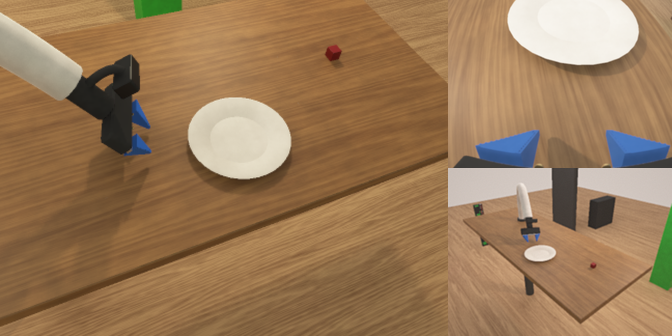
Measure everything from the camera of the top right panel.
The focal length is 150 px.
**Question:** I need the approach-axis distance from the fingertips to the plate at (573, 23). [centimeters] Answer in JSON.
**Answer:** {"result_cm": 9.9}

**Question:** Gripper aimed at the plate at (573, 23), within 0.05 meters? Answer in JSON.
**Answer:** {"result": false}

